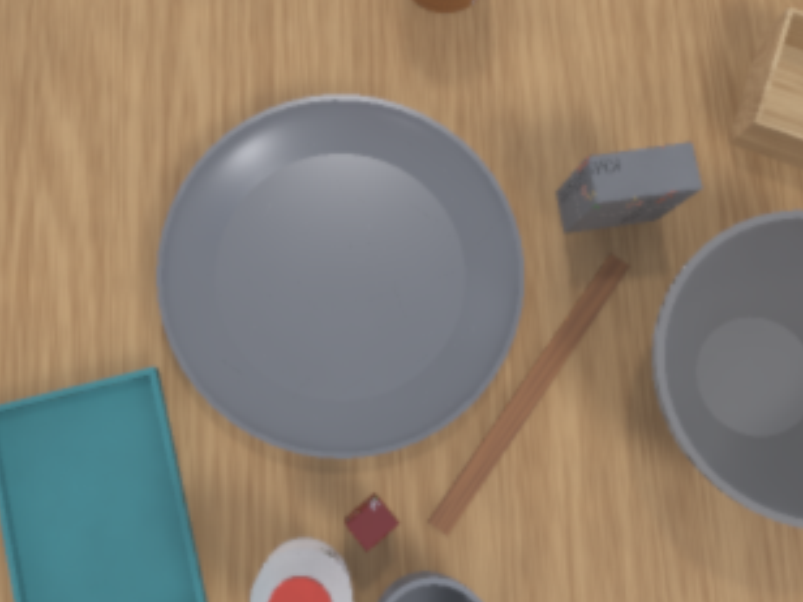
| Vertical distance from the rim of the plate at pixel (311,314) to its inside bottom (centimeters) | 1.5 centimeters |
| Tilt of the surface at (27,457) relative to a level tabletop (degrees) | 0° |
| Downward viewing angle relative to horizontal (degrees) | 81° |
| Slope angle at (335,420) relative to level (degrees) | 24° |
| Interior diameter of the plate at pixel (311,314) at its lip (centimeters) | 20.0 centimeters |
